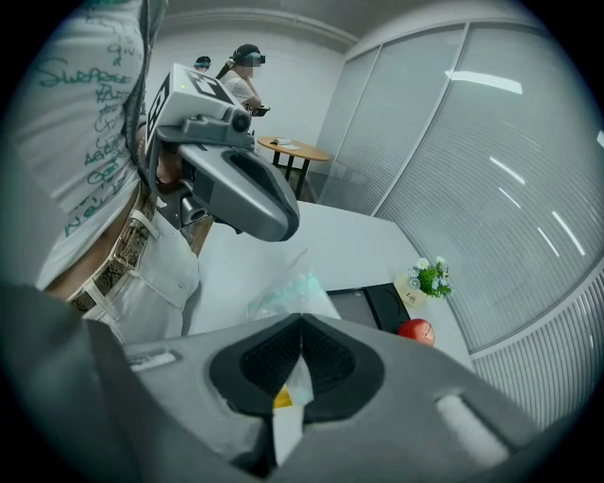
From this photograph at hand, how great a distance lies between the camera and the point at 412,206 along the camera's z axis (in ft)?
2.505

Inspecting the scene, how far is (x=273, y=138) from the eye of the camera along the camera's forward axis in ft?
5.571

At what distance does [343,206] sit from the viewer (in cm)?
154.5

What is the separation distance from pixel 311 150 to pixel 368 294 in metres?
1.953

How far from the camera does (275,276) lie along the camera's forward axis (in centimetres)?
36.1

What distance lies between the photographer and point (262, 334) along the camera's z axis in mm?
69

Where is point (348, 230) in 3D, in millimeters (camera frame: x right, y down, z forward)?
(202, -51, 616)

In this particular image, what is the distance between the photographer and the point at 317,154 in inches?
64.81

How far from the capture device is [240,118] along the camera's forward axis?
0.104 m

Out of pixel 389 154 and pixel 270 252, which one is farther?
pixel 389 154

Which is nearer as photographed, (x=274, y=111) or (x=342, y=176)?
(x=342, y=176)

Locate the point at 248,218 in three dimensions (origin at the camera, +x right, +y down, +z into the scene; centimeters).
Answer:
(-3.3, -1.4, 8.2)

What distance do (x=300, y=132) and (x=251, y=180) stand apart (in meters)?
2.966

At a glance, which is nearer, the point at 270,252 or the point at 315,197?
the point at 270,252

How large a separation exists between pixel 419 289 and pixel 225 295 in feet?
1.856

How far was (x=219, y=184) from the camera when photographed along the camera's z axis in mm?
74

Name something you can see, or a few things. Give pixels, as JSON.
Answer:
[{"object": "small clear plastic packet", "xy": [290, 291]}]

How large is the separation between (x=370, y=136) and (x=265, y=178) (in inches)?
60.25
